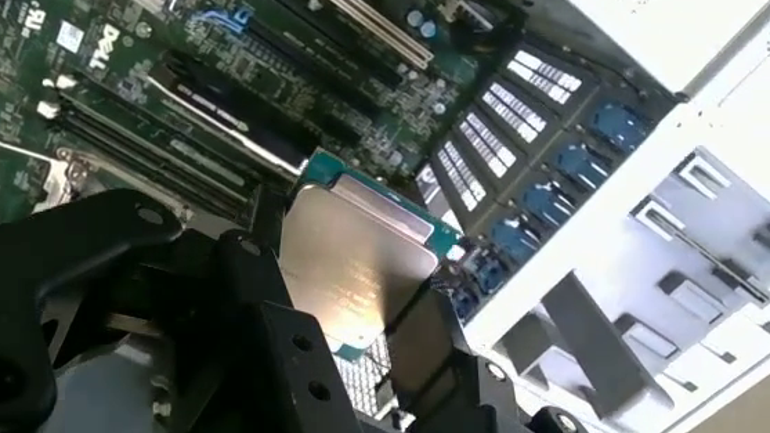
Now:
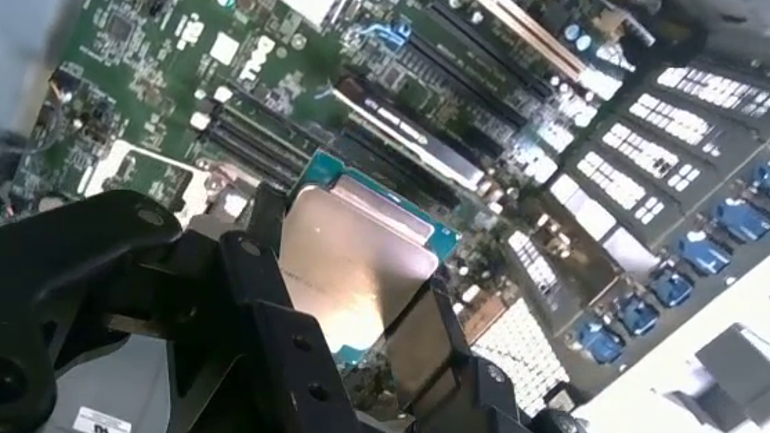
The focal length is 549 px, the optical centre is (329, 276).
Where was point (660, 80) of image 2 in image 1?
[510, 70]
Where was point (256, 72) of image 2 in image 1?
[105, 61]
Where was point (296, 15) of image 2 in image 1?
[136, 3]
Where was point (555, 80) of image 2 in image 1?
[402, 68]
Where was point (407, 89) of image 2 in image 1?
[260, 78]
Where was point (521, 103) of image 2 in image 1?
[378, 91]
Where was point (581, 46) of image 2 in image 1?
[426, 33]
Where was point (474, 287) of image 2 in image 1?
hidden
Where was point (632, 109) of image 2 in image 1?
[485, 99]
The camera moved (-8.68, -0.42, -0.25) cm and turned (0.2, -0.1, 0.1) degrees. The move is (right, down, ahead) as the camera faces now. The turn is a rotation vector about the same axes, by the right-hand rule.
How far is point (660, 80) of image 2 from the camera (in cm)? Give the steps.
In image 1: (510, 70)
Lens distortion: small
With the camera's turn undone = (510, 70) rotated by (-0.2, 0.1, -0.1) degrees = (510, 72)
Shift in x = 510 - 660 = -150 px
Pixels from centre = 510 - 329 = 181 px
Depth = (focal length * move right - pixels from centre * move ahead) / shift = (549 * (-8.68) - 181 * (-0.25)) / (-150) = (-4765.32 - (-45.25)) / (-150) = -4720.07 / (-150) = 31.5 cm
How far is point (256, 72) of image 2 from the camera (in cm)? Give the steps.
In image 1: (105, 61)
Lens distortion: small
With the camera's turn undone = (105, 61) rotated by (-0.2, 0.1, -0.1) degrees = (106, 64)
Shift in x = 106 - 256 = -150 px
Pixels from centre = 106 - 329 = -223 px
Depth = (focal length * move right - pixels from centre * move ahead) / shift = (549 * (-8.68) - (-223) * (-0.25)) / (-150) = (-4765.32 - 55.75) / (-150) = -4821.07 / (-150) = 32.1 cm
